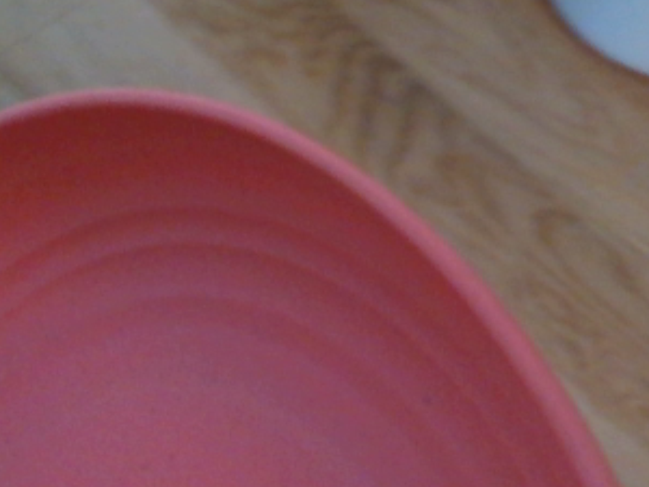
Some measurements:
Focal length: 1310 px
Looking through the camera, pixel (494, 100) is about 15.8 inches away.
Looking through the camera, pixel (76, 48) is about 14.5 inches away.
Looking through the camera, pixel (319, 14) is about 15.7 inches away.
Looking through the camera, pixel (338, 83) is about 15.3 inches away.
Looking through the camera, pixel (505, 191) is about 15.2 inches away.
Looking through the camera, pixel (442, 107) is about 15.5 inches away.
